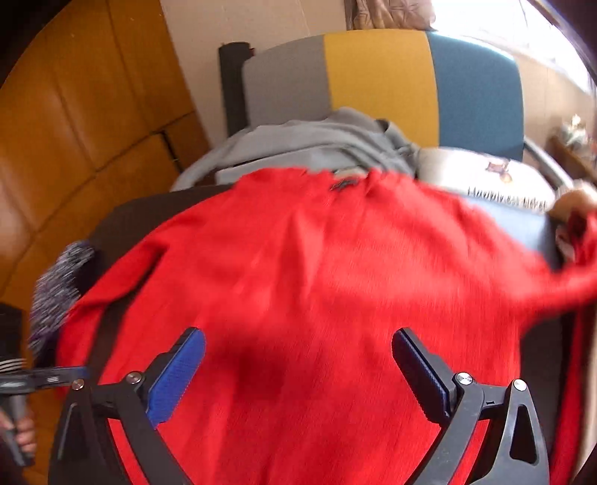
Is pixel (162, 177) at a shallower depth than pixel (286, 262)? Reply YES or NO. NO.
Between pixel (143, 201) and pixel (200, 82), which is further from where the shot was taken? pixel (200, 82)
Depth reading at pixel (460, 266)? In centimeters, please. 18.7
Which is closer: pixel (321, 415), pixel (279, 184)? pixel (321, 415)
